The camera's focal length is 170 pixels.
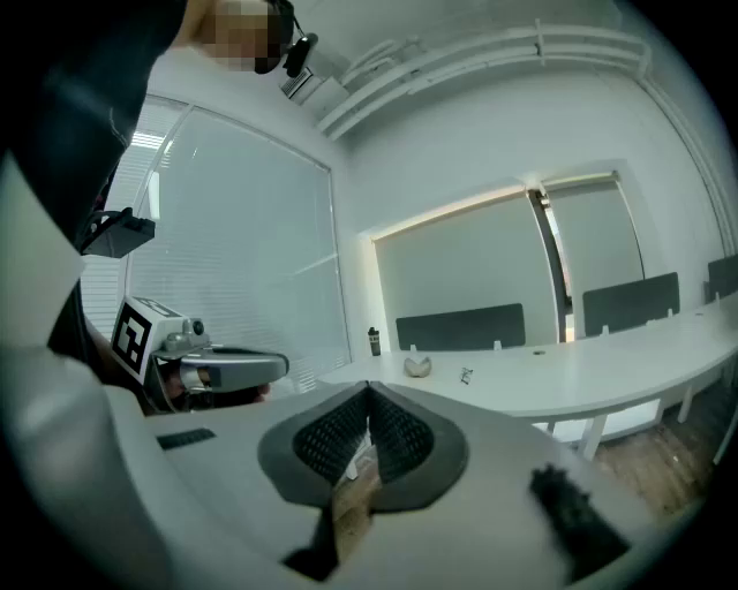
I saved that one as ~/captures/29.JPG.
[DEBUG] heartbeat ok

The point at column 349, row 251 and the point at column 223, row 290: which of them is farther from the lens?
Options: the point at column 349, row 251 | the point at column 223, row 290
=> the point at column 349, row 251
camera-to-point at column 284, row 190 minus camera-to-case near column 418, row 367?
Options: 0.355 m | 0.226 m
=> 0.226 m
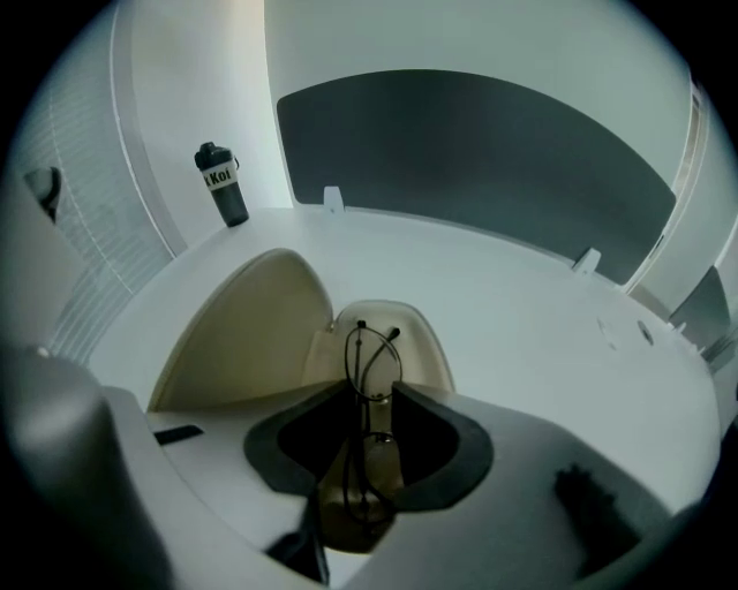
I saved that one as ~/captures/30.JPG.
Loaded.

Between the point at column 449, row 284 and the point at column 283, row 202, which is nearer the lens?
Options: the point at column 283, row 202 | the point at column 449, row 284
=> the point at column 449, row 284
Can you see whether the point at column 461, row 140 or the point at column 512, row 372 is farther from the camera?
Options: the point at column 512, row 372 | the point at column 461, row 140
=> the point at column 461, row 140
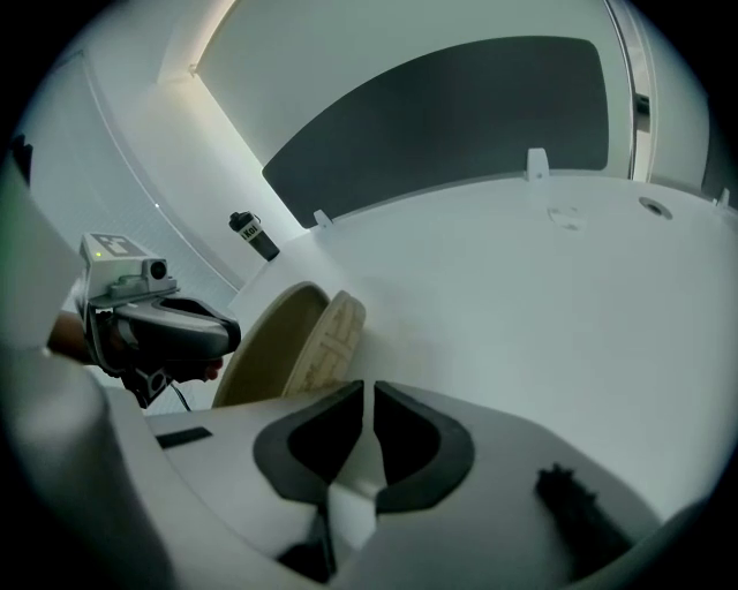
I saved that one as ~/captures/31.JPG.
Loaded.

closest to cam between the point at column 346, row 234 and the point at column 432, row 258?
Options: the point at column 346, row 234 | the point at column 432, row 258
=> the point at column 432, row 258
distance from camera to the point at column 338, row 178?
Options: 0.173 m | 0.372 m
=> 0.372 m
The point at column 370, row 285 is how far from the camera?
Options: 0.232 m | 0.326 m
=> 0.232 m
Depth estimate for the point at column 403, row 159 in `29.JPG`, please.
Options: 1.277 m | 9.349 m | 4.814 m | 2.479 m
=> 1.277 m
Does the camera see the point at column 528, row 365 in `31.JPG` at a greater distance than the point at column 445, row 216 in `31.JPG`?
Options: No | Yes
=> No
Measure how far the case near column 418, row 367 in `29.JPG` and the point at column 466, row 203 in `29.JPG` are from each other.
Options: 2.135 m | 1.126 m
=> 1.126 m
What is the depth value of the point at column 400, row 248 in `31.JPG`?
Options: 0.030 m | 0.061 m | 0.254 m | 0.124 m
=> 0.254 m
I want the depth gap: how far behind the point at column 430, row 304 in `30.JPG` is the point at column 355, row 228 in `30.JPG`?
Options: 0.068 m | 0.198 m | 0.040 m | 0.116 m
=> 0.116 m
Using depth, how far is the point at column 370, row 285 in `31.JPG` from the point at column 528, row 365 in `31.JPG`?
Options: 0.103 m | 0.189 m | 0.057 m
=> 0.189 m
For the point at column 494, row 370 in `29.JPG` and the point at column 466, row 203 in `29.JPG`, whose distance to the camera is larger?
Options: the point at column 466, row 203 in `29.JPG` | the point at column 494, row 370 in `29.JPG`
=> the point at column 466, row 203 in `29.JPG`
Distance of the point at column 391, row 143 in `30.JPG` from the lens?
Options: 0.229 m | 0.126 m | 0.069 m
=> 0.229 m
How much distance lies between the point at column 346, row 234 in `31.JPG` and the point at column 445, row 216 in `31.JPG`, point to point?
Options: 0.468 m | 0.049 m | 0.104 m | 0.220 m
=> 0.220 m
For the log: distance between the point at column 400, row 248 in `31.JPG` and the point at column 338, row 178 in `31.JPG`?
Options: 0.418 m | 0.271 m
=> 0.271 m
